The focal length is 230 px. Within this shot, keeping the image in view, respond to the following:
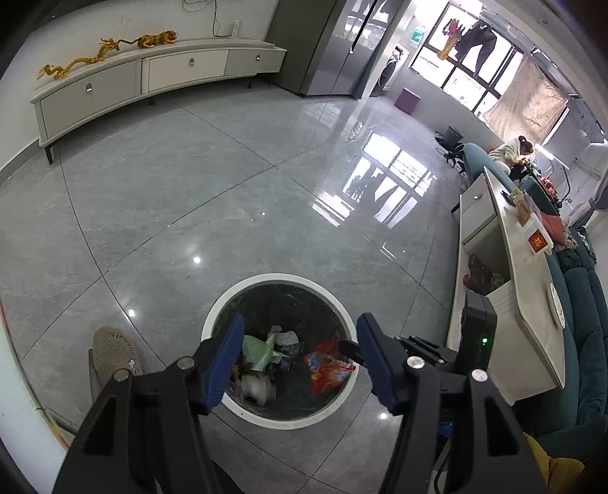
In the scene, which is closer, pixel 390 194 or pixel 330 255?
pixel 330 255

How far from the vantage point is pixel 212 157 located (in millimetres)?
898

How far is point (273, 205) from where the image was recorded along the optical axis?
84.8cm

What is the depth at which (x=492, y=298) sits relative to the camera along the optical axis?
1.685ft

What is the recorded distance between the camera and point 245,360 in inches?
16.81

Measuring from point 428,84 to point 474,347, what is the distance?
4.03 meters

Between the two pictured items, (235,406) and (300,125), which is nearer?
(235,406)

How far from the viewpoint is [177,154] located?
2.782 feet

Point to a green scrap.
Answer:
(262,352)

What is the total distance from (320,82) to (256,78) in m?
0.61

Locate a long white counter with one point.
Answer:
(513, 266)

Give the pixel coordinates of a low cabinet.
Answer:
(152, 76)

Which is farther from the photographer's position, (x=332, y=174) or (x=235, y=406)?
(x=332, y=174)

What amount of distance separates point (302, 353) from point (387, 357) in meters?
0.45

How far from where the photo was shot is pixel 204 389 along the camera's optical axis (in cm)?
6.8

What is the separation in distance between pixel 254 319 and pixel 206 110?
1.29m

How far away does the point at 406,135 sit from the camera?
2.03 meters

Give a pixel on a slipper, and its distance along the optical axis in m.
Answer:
[114,353], 0.354 m

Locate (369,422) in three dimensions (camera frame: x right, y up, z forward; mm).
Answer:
(195, -473, 520)

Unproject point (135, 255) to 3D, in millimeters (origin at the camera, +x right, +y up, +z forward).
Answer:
(-488, 1, 569)

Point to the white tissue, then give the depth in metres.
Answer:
(255, 388), 0.404 metres

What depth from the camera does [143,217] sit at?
0.64 m

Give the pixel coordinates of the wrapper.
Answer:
[327, 371]
